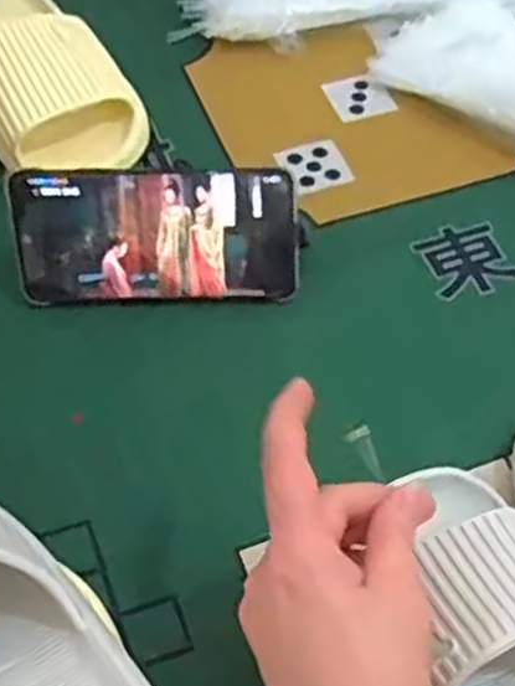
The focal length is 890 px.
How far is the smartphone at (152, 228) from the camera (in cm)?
51.8
